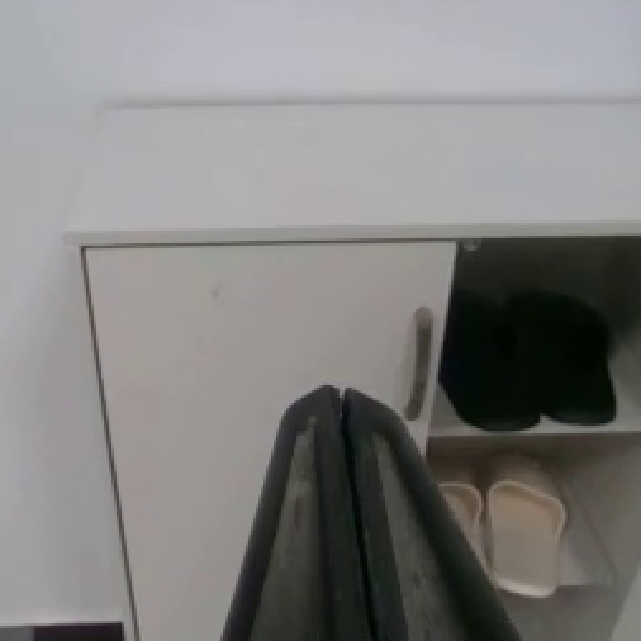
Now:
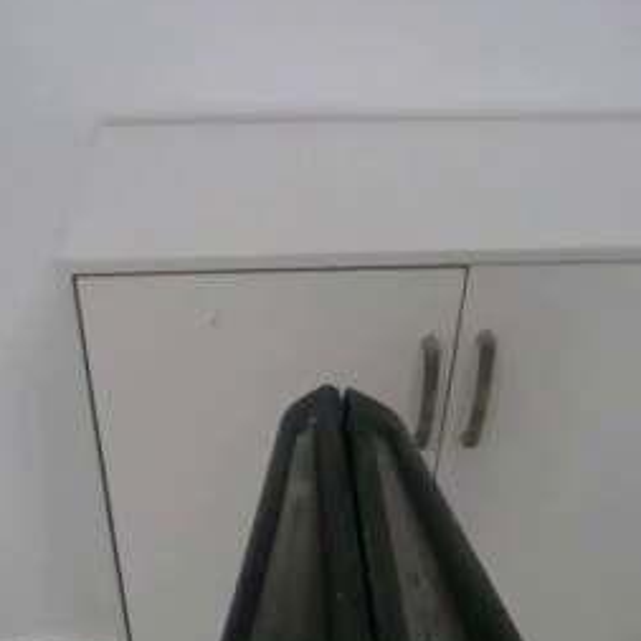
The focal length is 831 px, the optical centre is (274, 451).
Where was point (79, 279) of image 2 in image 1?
[88, 251]
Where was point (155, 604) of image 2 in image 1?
[158, 571]
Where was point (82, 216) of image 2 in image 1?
[89, 192]
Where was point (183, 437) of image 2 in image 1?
[186, 406]
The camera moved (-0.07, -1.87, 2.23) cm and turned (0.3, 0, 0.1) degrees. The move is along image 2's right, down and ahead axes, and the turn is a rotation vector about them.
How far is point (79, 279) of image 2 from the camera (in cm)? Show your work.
Match in image 1: (88, 251)
Lens distortion: small
Corrected for the turn = (88, 251) rotated by (-0.3, 0, -0.1) degrees = (88, 256)
Disparity in y = 256 - 279 = -23 px
Pixels from centre = 256 - 451 = -195 px
Depth = (focal length · move down - pixels from centre · move ahead) / disparity = (831 · (-1.87) - (-195) · 2.23) / (-23) = (-1553.97 - (-434.85)) / (-23) = -1119.12 / (-23) = 48.7 cm
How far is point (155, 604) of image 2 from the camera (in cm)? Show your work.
Match in image 1: (158, 571)
Lens distortion: small
Corrected for the turn = (158, 571) rotated by (-0.3, 0, -0.1) degrees = (158, 576)
Disparity in y = 576 - 604 = -28 px
Pixels from centre = 576 - 451 = 125 px
Depth = (focal length · move down - pixels from centre · move ahead) / disparity = (831 · (-1.87) - 125 · 2.23) / (-28) = (-1553.97 - 278.75) / (-28) = -1832.72 / (-28) = 65.5 cm
